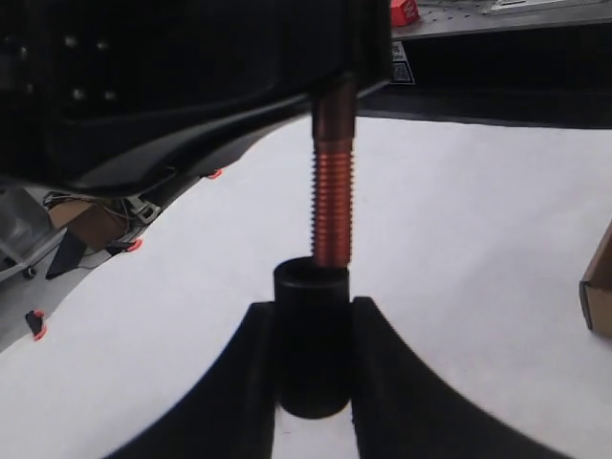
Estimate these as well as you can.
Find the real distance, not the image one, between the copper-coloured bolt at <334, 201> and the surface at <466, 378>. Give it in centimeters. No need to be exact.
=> 27 cm.
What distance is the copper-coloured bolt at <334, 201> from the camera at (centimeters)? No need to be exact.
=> 11 cm.
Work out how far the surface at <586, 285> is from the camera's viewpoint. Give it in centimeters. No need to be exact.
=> 29 cm.
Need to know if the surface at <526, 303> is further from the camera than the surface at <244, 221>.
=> No.
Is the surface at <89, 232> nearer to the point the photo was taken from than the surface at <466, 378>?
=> No.
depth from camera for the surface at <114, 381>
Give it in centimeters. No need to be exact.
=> 47 cm.
